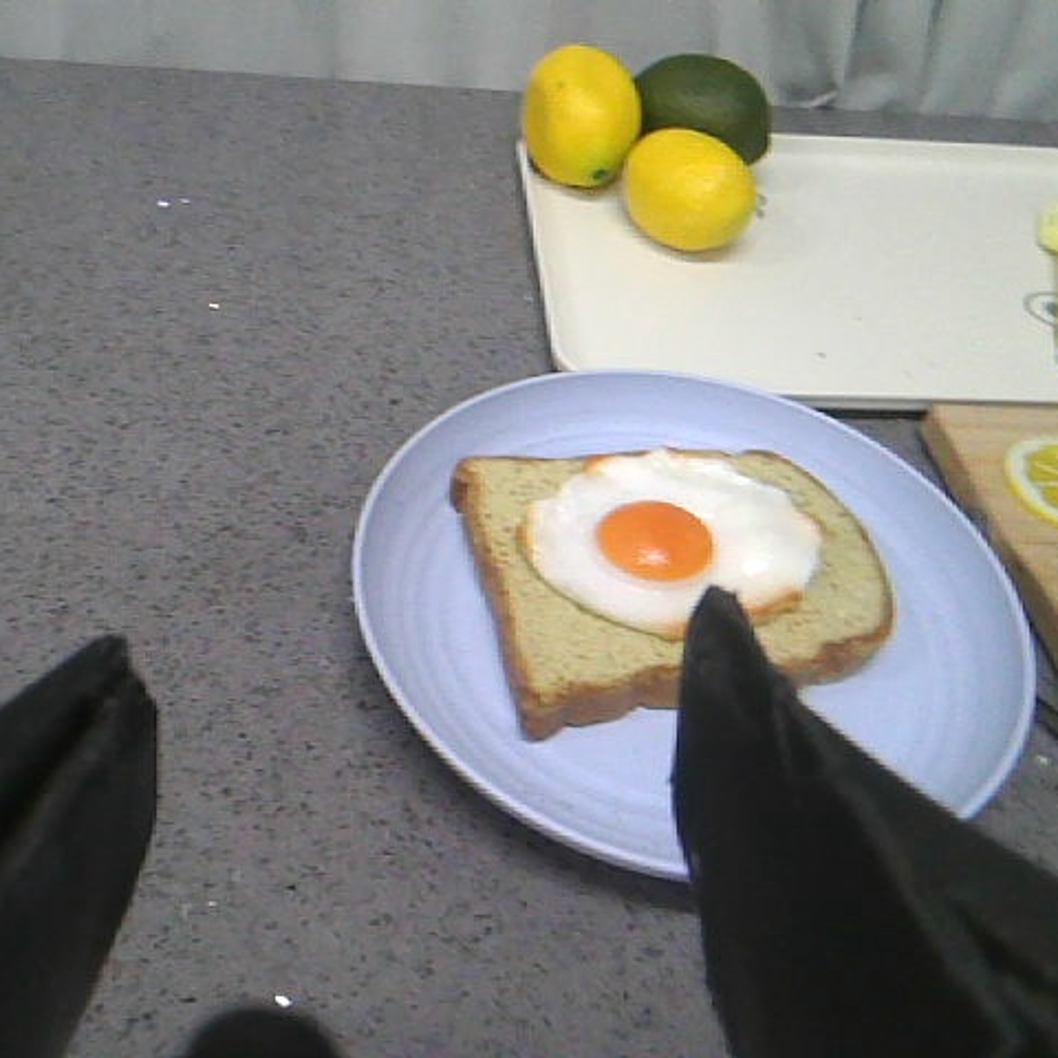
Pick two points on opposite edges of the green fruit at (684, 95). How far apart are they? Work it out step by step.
Real size: about 7.8 cm
Edge pixels: (634, 81), (768, 119)
Size in the image = sqrt((768 - 634)^2 + (119 - 81)^2) = 139 px
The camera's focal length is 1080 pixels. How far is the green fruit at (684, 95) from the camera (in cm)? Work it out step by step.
Distance = focal length * real size / size in the image = 1080 * 7.8 / 139 = 60.6 cm
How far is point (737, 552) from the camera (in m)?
0.371
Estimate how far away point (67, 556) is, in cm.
39.6
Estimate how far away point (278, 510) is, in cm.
42.1
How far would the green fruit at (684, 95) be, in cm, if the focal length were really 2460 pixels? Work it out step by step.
Distance = focal length * real size / size in the image = 2460 * 7.8 / 139 = 138.0 cm
